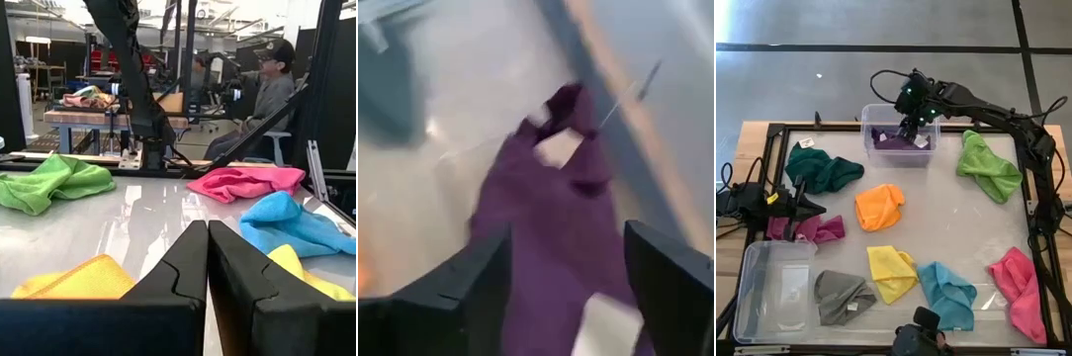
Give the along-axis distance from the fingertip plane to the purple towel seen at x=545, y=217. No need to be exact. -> 9 cm
